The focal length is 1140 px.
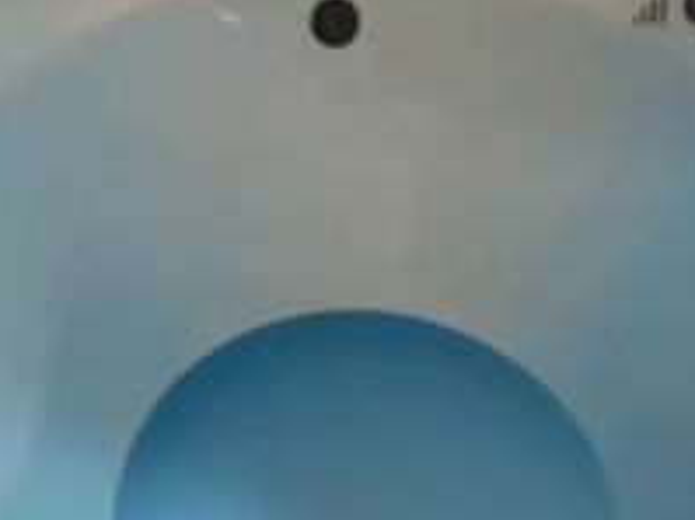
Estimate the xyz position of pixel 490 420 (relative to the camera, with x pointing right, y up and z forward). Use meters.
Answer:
(0.011, -0.012, 0.083)

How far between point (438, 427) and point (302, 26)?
3.0 centimetres

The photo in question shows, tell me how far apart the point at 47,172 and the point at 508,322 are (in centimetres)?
3.5

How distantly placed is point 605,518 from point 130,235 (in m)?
0.041

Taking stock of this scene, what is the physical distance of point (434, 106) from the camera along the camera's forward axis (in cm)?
7.9

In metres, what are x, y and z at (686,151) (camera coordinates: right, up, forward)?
(0.023, 0.007, 0.077)

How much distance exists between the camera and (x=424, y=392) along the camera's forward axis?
83 millimetres

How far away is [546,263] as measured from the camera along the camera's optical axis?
8.0 centimetres

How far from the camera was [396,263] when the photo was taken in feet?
0.267

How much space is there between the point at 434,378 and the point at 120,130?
28 mm

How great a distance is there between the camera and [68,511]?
0.293 ft

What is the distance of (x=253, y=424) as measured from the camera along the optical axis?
86mm

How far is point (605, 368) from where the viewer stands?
0.081 meters

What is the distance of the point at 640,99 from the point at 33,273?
0.149ft

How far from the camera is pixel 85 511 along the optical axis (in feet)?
0.292

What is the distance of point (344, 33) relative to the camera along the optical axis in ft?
0.259

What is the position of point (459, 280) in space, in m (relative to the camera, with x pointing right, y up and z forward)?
(0.008, -0.002, 0.081)
